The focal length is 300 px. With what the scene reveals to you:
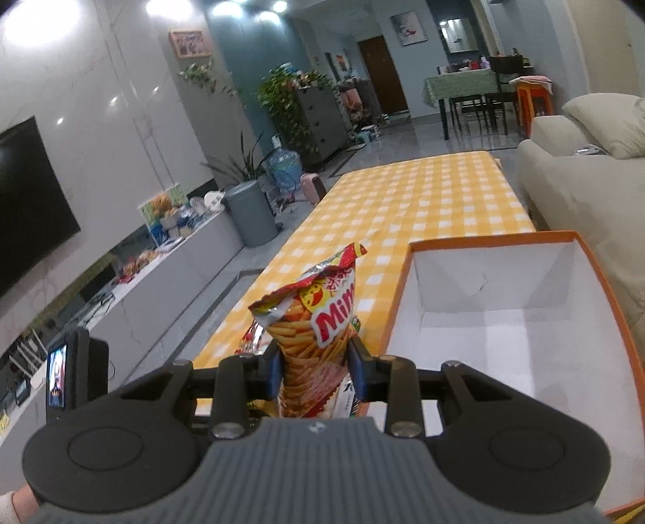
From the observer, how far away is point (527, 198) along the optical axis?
962 millimetres

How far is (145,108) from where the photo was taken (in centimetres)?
158.8

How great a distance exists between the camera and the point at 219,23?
216.3 centimetres

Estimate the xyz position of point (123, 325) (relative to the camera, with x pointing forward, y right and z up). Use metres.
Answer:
(1.239, -0.949, -0.263)

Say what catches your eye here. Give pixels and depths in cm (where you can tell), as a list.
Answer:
- grey bin [250,214]: 189.1 cm
- TV cabinet [161,282]: 147.1 cm
- orange box [504,323]: 33.0 cm
- checked table [423,202]: 71.6 cm
- beige sofa [585,181]

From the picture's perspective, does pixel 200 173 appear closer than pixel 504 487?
No

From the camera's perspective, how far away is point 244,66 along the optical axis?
250.5 centimetres

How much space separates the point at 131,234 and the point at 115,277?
11.50 inches

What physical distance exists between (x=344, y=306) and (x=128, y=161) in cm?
196.6

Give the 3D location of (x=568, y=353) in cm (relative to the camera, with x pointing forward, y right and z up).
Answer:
(25.0, 28.9, -9.4)

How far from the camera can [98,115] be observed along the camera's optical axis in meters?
1.28

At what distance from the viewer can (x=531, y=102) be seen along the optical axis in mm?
1847

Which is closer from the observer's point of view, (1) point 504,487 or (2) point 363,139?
(1) point 504,487

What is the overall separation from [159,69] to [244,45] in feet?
4.29

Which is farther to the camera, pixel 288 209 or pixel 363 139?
pixel 363 139

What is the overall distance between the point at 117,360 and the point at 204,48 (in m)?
2.57

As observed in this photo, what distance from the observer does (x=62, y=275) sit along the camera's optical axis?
45.57 inches

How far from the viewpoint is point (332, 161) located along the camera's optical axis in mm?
3579
